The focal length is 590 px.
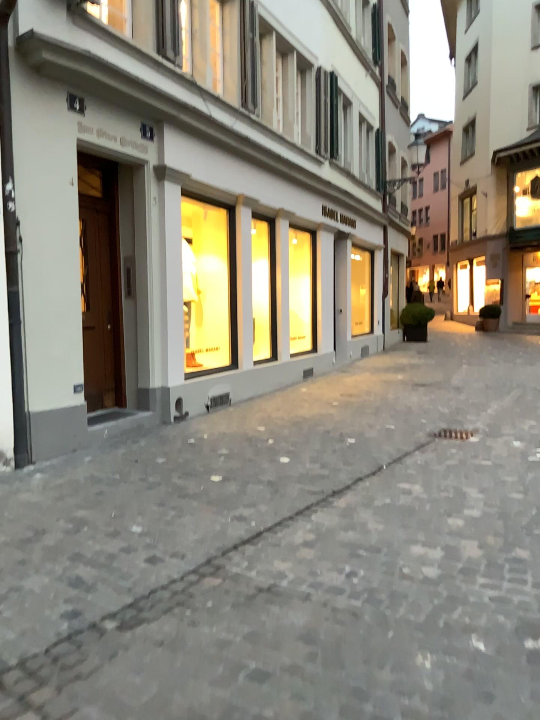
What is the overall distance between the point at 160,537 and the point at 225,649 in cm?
121

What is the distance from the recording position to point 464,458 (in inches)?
192

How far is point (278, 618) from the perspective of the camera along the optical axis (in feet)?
8.16

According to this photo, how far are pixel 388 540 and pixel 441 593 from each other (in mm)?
640

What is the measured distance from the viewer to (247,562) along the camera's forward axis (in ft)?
10.0

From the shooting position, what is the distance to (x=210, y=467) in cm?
478

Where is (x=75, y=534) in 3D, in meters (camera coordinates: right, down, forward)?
(-1.12, 1.05, 3.43)

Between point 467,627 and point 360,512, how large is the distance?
1.39m

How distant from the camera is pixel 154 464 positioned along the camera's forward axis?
4.83m

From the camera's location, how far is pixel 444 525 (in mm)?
3449

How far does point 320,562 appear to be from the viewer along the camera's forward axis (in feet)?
9.91

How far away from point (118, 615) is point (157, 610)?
0.17 meters

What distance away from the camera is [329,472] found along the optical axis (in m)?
4.65

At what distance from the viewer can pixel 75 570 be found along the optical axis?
2984 mm

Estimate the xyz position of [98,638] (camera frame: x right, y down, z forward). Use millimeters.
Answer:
(-687, 1154, 2393)

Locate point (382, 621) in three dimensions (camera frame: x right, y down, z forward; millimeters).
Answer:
(465, 1103, 2430)
